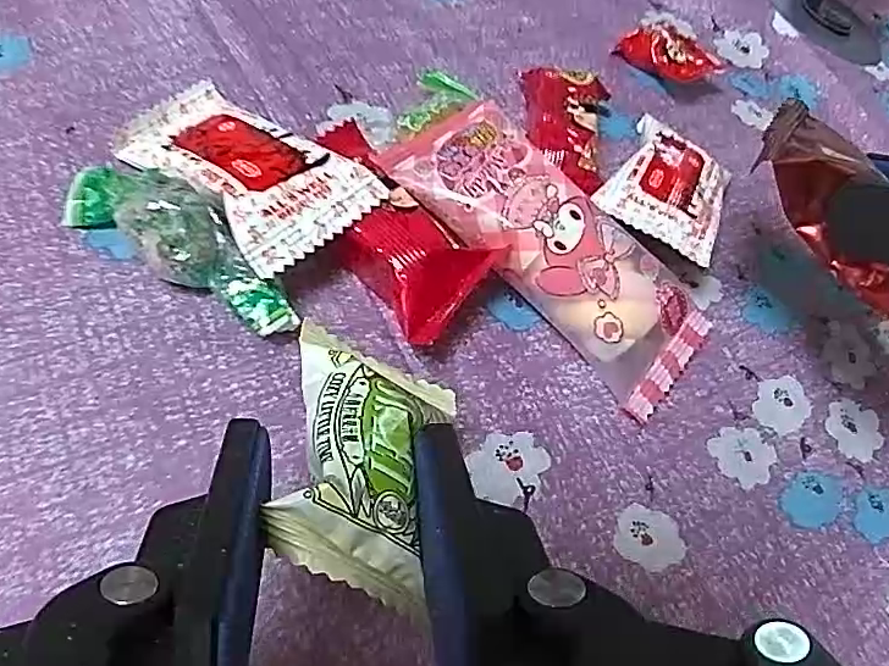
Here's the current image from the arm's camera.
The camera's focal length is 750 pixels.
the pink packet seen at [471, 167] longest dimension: 9.5 cm
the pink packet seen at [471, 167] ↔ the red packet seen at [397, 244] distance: 3.0 cm
